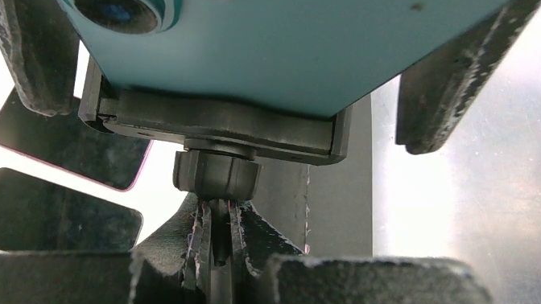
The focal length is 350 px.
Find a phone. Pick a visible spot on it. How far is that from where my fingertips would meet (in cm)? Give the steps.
Where the fingertips would meet: pixel (223, 193), depth ~ 14.9 cm
Phone: pixel (101, 156), depth ~ 33.3 cm
Forward = object depth - fingertip depth = 33.3 - 14.9 = 18.4 cm
Right of the fingertips ~ -11.7 cm
Down from the fingertips ~ -1.2 cm
Straight-line distance = sqrt(forward**2 + right**2 + down**2) = sqrt(18.4**2 + (-11.7)**2 + (-1.2)**2) = 21.8 cm
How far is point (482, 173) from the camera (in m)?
0.37
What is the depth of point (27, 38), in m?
0.08
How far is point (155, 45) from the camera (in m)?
0.08
